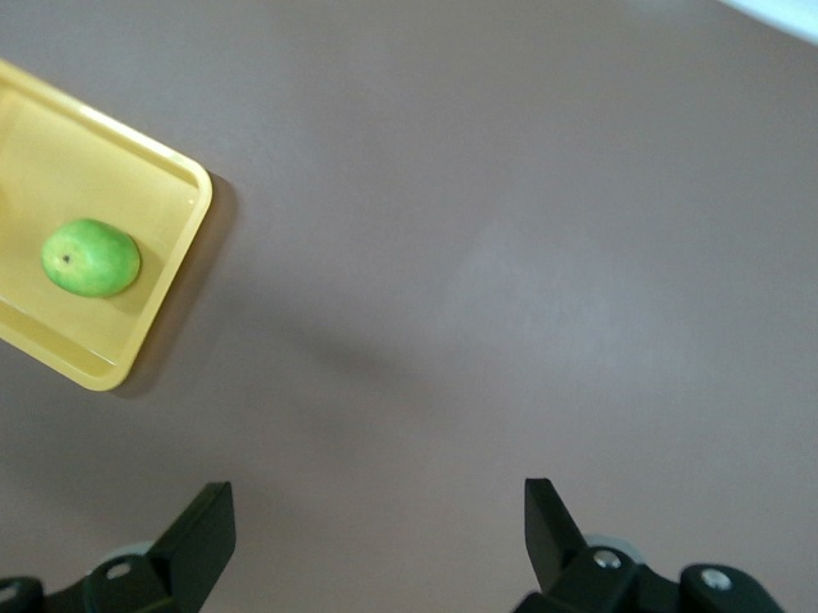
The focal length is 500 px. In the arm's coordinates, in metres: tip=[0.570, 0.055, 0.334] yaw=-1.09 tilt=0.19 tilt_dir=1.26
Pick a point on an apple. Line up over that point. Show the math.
Apple: at (90, 256)
Going straight down, the gripper lands at: (444, 374)
Gap right in the image ≈ -0.332 m
Gap up in the image ≈ 0.121 m
Image right, in the arm's axes = (cos(yaw), sin(yaw)) = (cos(-1.09), sin(-1.09)) = (0.462, -0.887)
Image up, in the arm's axes = (-sin(yaw), cos(yaw)) = (0.887, 0.462)
Move = gap right × image right + gap up × image up = -0.332 × (0.462, -0.887) + 0.121 × (0.887, 0.462) = (-0.046, 0.350) m
Target = tip + move = (0.570, 0.055) + (-0.046, 0.350) = (0.524, 0.405) m
Length of the move = √((-0.046)² + 0.350²) = 0.353 m
Lined up before moving (within 0.02 m)? 0.353 ≥ 0.02, so no
